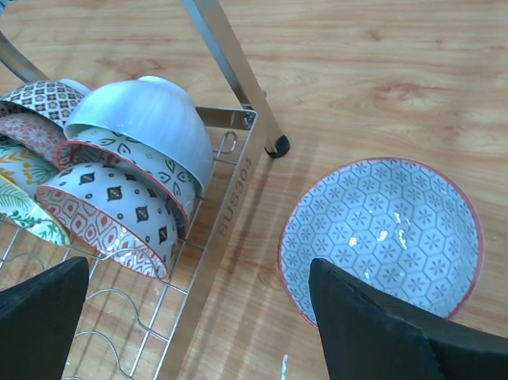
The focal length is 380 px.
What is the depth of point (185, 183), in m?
0.27
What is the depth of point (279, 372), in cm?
28.8
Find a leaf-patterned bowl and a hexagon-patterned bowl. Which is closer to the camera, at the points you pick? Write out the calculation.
Leaf-patterned bowl: at (6, 196), depth: about 38.4 cm
Hexagon-patterned bowl: at (390, 220), depth: about 26.2 cm
Comparison: 26.2 < 38.4
Closer to the camera: hexagon-patterned bowl
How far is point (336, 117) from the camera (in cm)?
34.5
